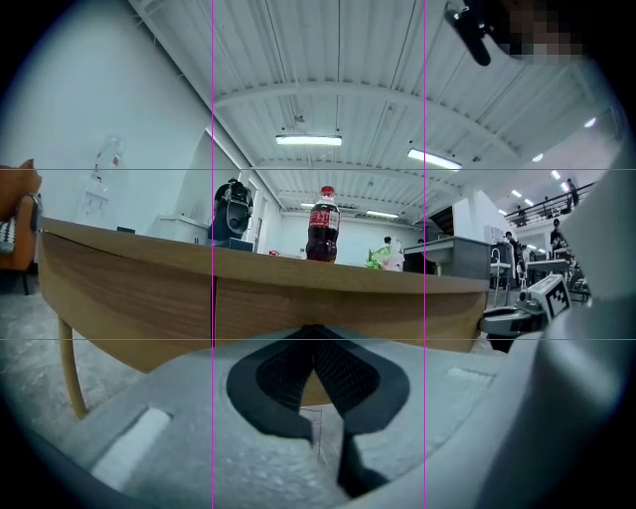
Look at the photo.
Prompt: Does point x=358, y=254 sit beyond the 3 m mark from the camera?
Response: yes

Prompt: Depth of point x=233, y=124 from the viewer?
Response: 2.18 m

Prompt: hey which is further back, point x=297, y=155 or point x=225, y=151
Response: point x=297, y=155

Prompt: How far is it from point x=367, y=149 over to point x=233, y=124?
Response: 2.75 m

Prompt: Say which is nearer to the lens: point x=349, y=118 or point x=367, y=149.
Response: point x=349, y=118

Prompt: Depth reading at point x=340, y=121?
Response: 2.11 m

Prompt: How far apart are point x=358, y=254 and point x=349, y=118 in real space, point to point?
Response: 4.03 m

